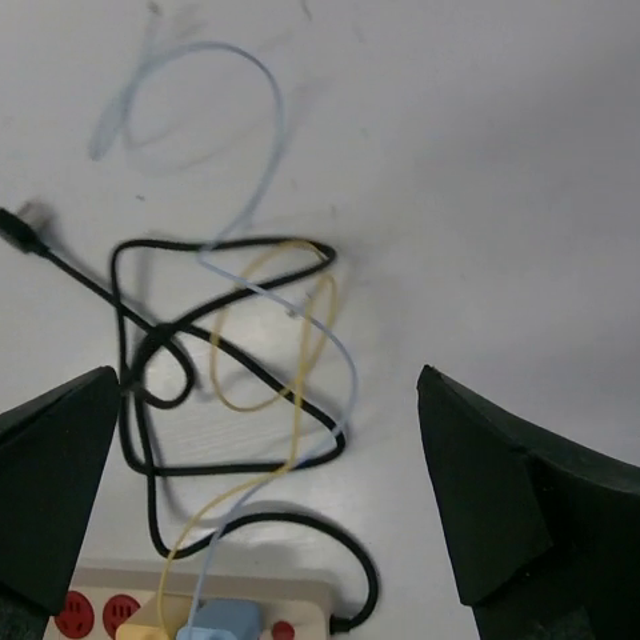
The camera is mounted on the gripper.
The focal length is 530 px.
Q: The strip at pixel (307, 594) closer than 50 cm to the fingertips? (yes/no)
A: yes
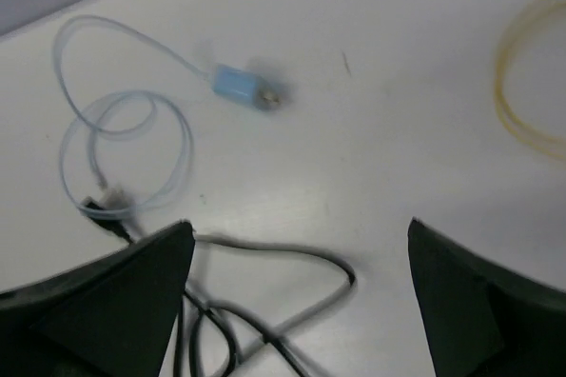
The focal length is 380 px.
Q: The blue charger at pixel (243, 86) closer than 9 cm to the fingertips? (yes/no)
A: no
